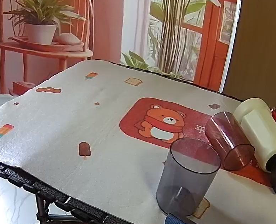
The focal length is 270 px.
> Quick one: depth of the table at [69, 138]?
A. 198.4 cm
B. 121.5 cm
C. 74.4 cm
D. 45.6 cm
D
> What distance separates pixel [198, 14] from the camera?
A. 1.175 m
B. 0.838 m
B
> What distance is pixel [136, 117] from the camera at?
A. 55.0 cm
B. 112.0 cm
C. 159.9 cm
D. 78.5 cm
A
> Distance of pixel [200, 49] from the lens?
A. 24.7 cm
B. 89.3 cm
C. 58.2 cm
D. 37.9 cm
B
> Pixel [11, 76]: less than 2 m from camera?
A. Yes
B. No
A
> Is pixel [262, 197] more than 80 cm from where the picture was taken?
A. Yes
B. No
B
